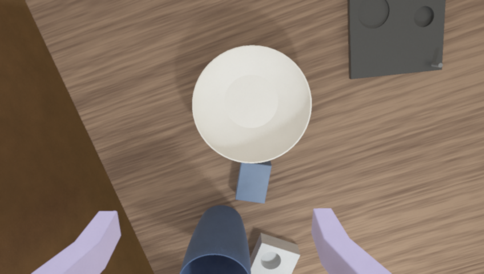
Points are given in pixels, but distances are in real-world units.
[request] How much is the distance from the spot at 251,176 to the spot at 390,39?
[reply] 264mm.
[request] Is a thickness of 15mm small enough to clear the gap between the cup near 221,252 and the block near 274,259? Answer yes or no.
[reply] Yes.
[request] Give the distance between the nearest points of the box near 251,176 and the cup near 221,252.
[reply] 21mm.
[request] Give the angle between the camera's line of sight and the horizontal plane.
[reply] 74°.
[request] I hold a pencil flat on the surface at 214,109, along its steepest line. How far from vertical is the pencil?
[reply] 59°.
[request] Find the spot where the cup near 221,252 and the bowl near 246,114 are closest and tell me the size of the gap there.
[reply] 84mm.
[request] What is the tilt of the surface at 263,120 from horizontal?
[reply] 1°.
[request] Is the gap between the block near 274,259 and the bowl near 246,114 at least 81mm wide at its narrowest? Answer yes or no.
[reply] Yes.
